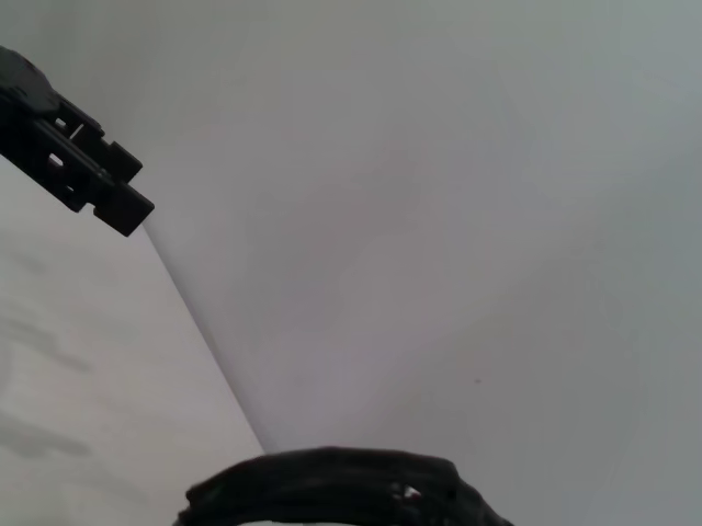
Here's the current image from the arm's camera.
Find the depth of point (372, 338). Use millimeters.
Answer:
about 485mm
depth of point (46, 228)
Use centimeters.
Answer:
about 54.9cm
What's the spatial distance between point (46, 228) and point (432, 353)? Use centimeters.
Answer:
about 33.3cm
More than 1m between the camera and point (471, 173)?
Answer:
no
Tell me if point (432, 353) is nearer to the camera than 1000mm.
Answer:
yes
